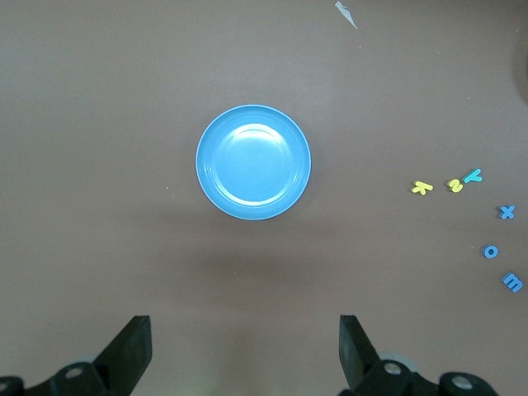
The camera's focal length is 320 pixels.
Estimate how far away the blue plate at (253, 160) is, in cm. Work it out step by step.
Real span ≈ 19.7 cm
Opposite edges: (253, 105), (253, 219)
Apparent span = 219 - 105 = 114 px
Distance from the camera = focal length · real span / apparent span = 320 · 19.7 / 114 = 55.3 cm
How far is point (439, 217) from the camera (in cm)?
59.6
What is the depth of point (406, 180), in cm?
58.2
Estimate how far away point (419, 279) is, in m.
0.617
